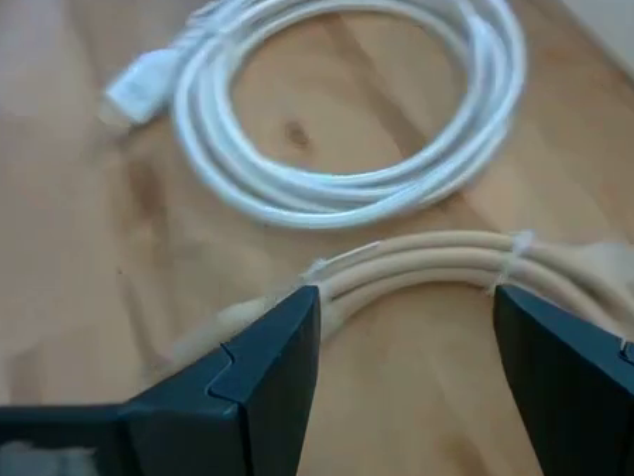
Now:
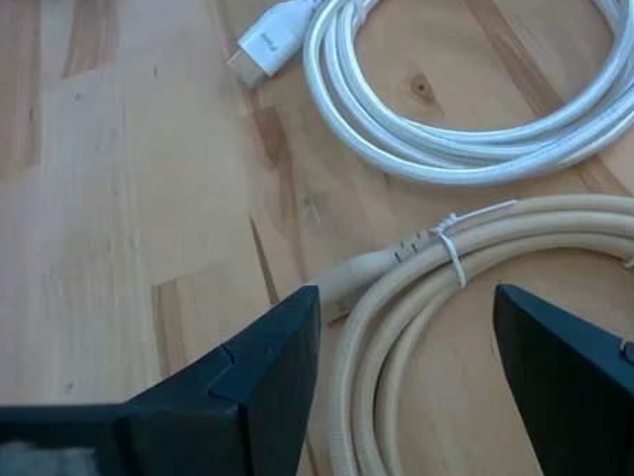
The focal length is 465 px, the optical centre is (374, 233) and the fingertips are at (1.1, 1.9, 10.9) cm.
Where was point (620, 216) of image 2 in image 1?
[475, 250]
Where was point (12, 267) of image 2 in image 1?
out of view
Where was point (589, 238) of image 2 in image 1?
[449, 272]
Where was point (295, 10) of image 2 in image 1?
[164, 60]
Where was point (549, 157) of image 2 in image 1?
[410, 197]
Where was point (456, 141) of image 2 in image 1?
[328, 186]
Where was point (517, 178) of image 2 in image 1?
[382, 219]
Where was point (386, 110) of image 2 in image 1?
[258, 159]
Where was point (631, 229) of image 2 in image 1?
[485, 261]
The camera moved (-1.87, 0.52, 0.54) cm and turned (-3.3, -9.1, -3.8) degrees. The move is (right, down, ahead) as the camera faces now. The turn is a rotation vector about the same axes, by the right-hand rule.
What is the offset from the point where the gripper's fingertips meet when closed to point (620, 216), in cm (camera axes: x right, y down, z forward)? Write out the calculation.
In image 1: (475, 250)
Lens distortion: small
Corrected for the turn = (475, 250) rotated by (3.3, 9.1, 3.8) degrees = (555, 233)
Disparity in x = 555 - 620 = -65 px
Pixels from centre = 555 - 374 = 181 px
Depth = (focal length × move right - pixels from centre × move ahead) / disparity = (465 × (-1.87) - 181 × 0.54) / (-65) = (-869.55 - 97.74) / (-65) = -967.29 / (-65) = 14.9 cm
Right of the camera = (x - centre x) × depth / focal length = (620 - 374) × 14.9 / 465 = 7.9 cm
Down from the camera = (y - centre y) × depth / focal length = (216 - 233) × 14.9 / 465 = -0.5 cm
From the fingertips = (right, down, depth) - fingertips = (7.9, -0.5, 14.9) - (1.1, 1.9, 10.9) = (6.8, -2.4, 4.0) cm
Would closing now pinch that exact spot? no
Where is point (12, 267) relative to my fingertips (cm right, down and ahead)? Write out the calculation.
In image 1: out of view, so can't triangulate
Depth ≈ 18.8 cm
Right of the camera ≈ -14.9 cm
Down from the camera ≈ 1.4 cm
From the fingertips = (right, down, depth) - fingertips = (-14.9, 1.4, 18.8) - (1.1, 1.9, 10.9) = (-16.0, -0.5, 7.9) cm
Would closing now pinch that exact spot? no
